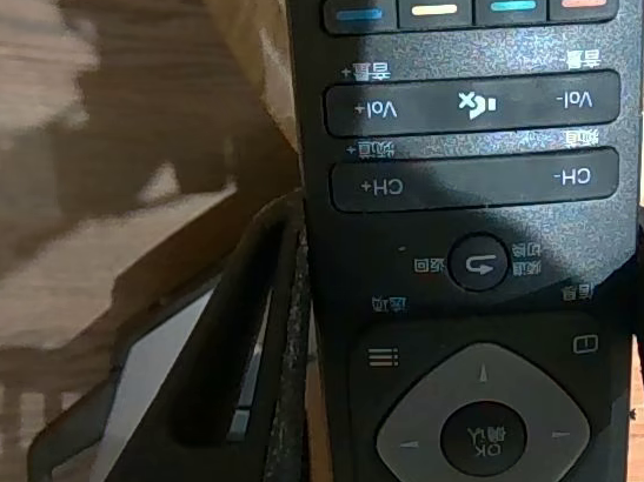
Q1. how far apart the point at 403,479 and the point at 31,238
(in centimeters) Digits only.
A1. 84.2

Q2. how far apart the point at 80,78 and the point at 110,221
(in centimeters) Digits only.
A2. 15.5

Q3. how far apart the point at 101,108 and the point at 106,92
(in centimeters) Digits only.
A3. 1.8

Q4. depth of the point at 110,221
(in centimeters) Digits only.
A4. 86.6

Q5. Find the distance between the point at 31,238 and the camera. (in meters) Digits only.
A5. 0.871

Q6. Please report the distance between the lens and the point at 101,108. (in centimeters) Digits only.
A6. 82.3

